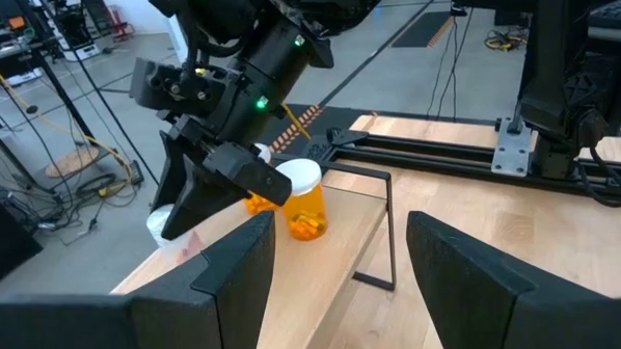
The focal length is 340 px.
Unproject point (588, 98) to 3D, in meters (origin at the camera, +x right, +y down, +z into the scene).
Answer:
(0.363, -0.100, 0.434)

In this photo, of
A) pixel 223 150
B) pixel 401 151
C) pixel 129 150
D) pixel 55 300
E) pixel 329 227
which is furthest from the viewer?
pixel 129 150

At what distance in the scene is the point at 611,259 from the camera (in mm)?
399

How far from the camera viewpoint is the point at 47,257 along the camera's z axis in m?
1.90

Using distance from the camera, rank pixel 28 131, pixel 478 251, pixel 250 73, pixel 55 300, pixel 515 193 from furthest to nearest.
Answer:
pixel 28 131 > pixel 515 193 > pixel 250 73 > pixel 478 251 > pixel 55 300

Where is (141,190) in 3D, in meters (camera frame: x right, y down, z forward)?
(-1.144, 0.109, 2.270)

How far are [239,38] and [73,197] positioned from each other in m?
2.58

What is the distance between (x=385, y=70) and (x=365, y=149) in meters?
2.75

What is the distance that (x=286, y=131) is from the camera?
2.55 meters

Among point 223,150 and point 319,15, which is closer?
point 223,150

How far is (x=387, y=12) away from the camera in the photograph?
4839mm

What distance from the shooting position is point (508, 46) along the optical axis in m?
3.07

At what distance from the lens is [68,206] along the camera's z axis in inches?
88.83

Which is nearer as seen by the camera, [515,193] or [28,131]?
[515,193]

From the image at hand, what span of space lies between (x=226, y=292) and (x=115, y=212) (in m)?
2.40

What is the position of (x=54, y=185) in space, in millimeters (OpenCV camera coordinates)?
(-1853, 79, 2408)

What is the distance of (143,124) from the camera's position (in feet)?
10.38

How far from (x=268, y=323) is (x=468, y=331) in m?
0.21

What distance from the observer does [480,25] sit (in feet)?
12.07

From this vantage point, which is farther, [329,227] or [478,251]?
[329,227]

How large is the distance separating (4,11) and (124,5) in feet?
11.84

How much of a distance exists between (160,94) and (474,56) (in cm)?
342.0

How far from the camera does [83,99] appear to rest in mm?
3555
